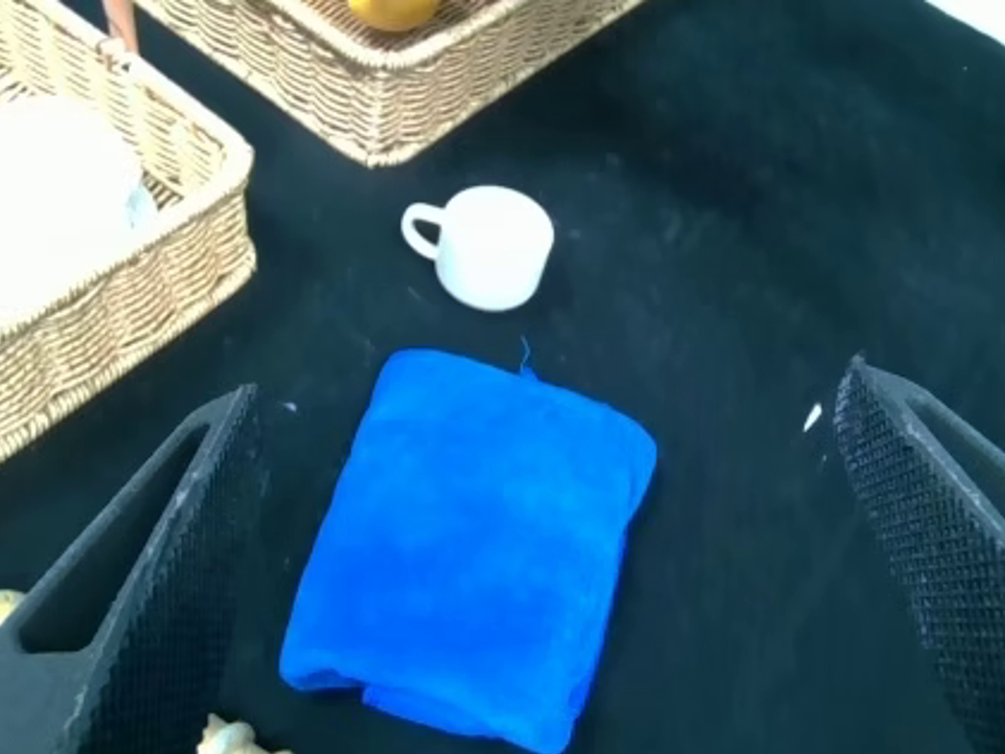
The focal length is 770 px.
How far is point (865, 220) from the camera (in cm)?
49.9
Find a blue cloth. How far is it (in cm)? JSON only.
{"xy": [464, 564], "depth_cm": 28.8}
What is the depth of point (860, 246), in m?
0.484
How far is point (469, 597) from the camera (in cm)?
27.7
